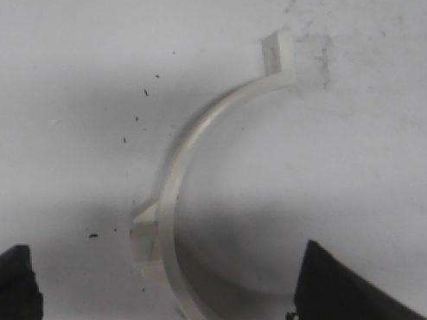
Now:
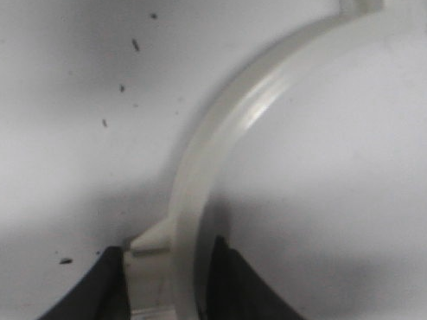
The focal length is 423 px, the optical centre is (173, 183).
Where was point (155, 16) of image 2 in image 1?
[158, 76]
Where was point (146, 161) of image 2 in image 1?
[149, 166]
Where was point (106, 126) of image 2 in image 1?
[125, 142]
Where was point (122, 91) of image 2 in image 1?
[136, 120]
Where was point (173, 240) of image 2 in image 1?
[166, 217]
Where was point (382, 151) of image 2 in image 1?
[304, 163]
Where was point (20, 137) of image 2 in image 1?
[70, 148]
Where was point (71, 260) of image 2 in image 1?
[96, 235]
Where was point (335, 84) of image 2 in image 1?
[270, 119]
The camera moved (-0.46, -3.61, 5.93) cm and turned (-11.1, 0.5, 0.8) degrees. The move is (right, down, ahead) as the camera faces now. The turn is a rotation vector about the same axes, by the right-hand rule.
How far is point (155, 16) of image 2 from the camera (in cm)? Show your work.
Same point in image 1: (158, 76)
Lens distortion: small
With the camera's turn undone = (158, 76) rotated by (11.1, -0.5, -0.8) degrees = (151, -17)
Disparity in y = -17 − 16 = -33 px
Pixels from centre = -17 − 183 = -200 px
Depth = (focal length × move down − pixels from centre × move ahead) / disparity = (423 × (-3.61) − (-200) × 5.93) / (-33) = (-1527.03 − (-1186)) / (-33) = -341.03 / (-33) = 10.3 cm
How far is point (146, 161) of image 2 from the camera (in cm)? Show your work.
Same point in image 1: (149, 166)
Lens distortion: small
With the camera's turn undone = (149, 166) rotated by (11.1, -0.5, -0.8) degrees = (144, 83)
Disparity in y = 83 − 161 = -78 px
Pixels from centre = 83 − 183 = -100 px
Depth = (focal length × move down − pixels from centre × move ahead) / disparity = (423 × (-3.61) − (-100) × 5.93) / (-78) = (-1527.03 − (-593)) / (-78) = -934.03 / (-78) = 12.0 cm
